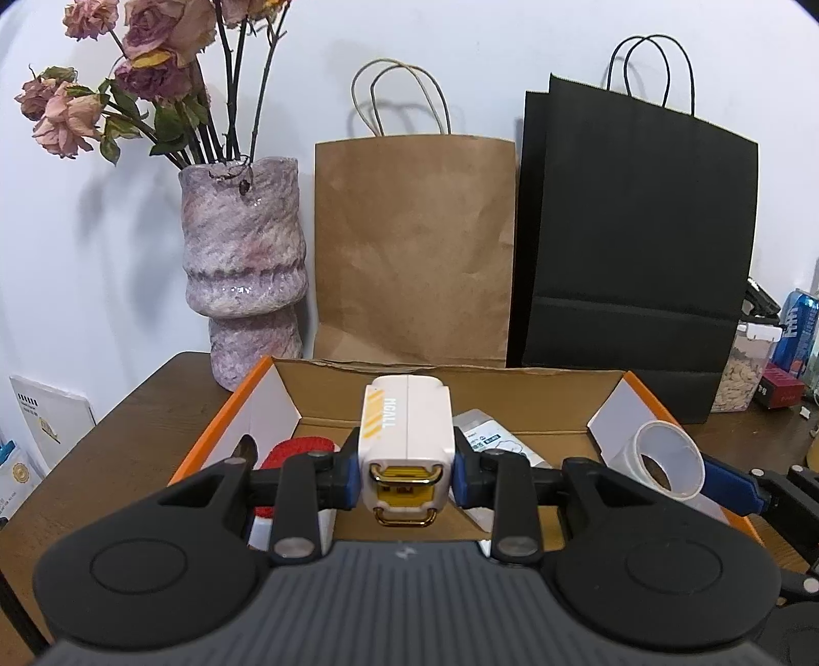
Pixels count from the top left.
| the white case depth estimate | 120 mm |
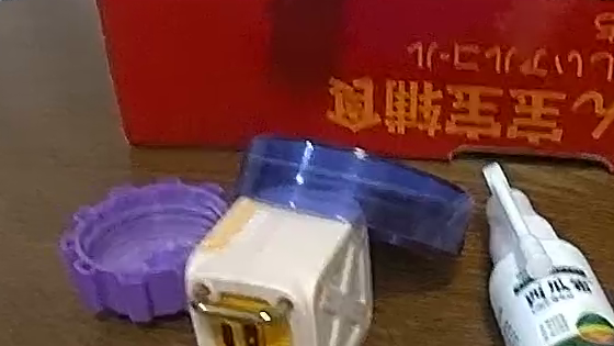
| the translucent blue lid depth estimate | 204 mm |
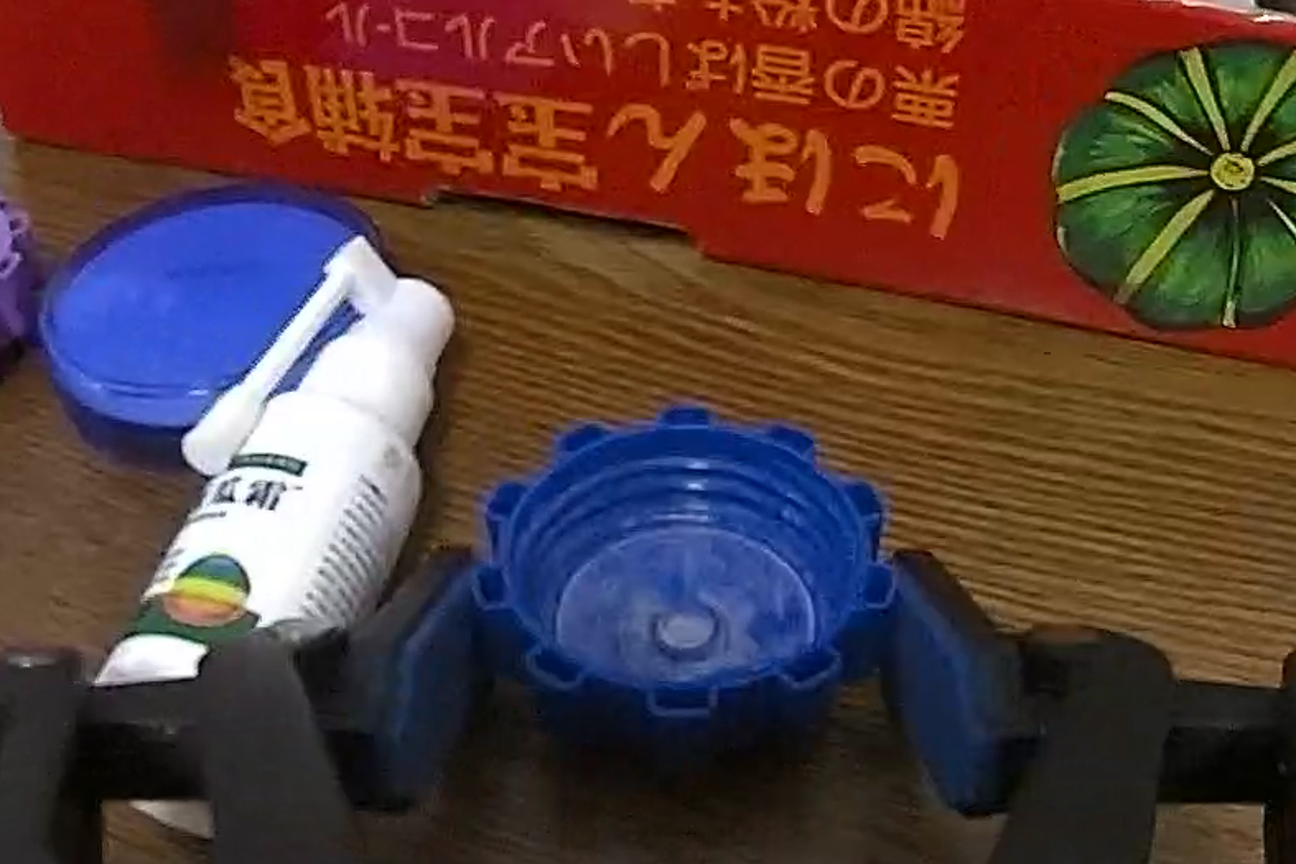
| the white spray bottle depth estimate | 150 mm |
